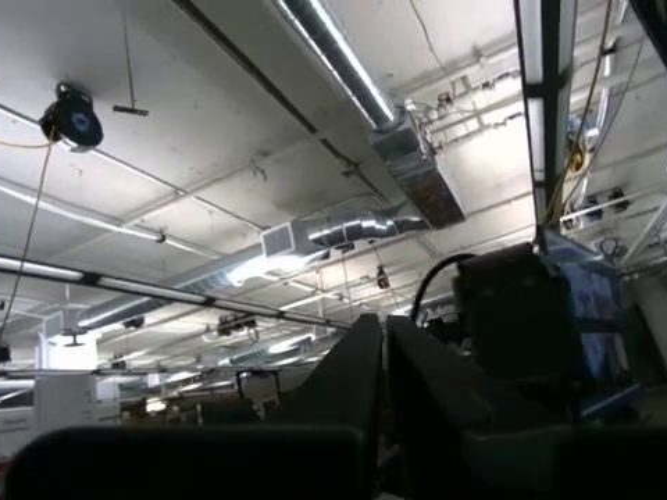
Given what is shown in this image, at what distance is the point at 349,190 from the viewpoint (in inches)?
149.61

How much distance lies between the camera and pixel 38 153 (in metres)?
2.659

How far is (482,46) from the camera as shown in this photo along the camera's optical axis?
8.256 feet

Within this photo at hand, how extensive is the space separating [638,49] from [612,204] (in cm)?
194.1

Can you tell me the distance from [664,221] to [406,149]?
296.7cm

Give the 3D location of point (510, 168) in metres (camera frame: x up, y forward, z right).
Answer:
(0.652, 3.581, 1.423)

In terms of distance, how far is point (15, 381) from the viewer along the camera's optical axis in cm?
502.7

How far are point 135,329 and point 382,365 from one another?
5.601m

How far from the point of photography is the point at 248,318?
209.56 inches

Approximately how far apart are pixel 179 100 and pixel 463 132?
181.3cm

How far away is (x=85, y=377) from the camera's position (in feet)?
16.943

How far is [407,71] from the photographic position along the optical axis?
260.3cm

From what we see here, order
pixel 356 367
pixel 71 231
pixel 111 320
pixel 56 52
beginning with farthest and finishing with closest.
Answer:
1. pixel 111 320
2. pixel 71 231
3. pixel 56 52
4. pixel 356 367

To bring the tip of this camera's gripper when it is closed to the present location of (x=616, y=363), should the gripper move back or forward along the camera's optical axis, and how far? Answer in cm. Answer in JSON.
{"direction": "forward", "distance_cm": 95.2}

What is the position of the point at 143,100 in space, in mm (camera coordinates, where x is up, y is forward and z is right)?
(832, 2517, -1057)

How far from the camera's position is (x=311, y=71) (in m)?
2.549

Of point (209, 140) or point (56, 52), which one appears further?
point (209, 140)

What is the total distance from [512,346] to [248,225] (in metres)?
3.874

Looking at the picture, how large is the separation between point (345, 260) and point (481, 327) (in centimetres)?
462.2

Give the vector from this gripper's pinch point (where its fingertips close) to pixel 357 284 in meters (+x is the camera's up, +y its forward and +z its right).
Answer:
(-0.386, 5.234, 0.278)

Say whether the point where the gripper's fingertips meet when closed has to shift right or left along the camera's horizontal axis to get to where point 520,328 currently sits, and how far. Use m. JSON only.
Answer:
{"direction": "right", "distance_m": 0.089}

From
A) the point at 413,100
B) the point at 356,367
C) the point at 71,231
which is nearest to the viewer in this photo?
the point at 356,367

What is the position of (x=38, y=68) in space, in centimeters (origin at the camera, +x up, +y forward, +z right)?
(87.6, 218.1, -142.7)

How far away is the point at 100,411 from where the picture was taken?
16.430 feet

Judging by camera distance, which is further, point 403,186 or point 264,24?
point 403,186

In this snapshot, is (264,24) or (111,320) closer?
(264,24)

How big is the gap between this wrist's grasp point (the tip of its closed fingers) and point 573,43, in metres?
1.988
